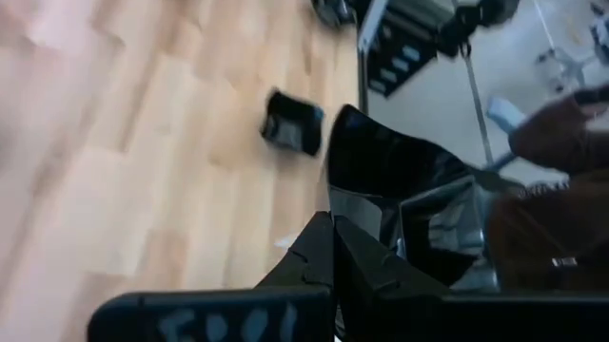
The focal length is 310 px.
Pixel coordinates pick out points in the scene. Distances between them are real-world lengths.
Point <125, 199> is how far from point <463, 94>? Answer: 240.6 cm
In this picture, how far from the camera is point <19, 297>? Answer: 26.3 cm
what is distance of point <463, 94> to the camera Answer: 223.3 cm
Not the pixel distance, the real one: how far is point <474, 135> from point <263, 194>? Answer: 209.6 cm
